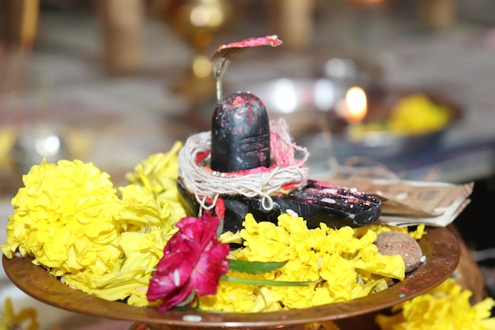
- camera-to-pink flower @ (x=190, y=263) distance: 46 centimeters
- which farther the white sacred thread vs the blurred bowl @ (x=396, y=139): the blurred bowl
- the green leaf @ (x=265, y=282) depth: 47 centimeters
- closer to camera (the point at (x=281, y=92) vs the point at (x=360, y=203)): the point at (x=360, y=203)
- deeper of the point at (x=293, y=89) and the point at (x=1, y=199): the point at (x=293, y=89)
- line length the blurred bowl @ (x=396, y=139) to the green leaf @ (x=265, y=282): 40 centimeters
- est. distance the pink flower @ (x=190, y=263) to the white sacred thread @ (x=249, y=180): 6 centimeters
